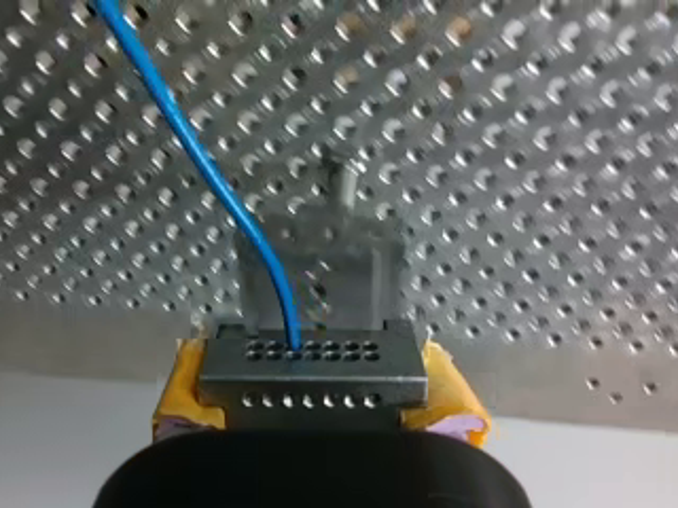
Q: Any idea how far the perforated metal tabletop located at 539,159 is from pixel 299,206?
A: 10.4 centimeters
Q: From the camera's point of view, is pixel 575,466 or the perforated metal tabletop located at 539,159 farther away?
A: pixel 575,466
Q: Of pixel 458,26 and pixel 333,155, which has the smaller depth?
A: pixel 458,26
Q: the camera and pixel 659,164 less than 54 centimeters apart? (Y/N)
A: Y
Q: What depth would a depth sensor at the camera report for pixel 632,161?
A: 26.9 centimeters
Q: Let me know the depth of pixel 56,197.
A: 29.8 centimeters
